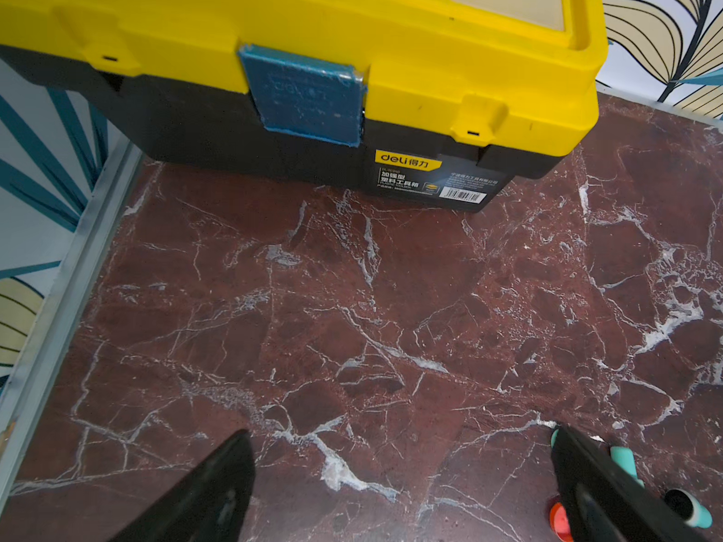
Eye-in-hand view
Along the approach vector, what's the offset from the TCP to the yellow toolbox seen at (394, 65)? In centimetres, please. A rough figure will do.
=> 14 centimetres.
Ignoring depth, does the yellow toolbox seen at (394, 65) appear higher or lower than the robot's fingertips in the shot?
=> Higher.
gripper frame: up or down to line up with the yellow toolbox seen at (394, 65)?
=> Up.
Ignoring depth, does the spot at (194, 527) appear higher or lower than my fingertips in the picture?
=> Lower.
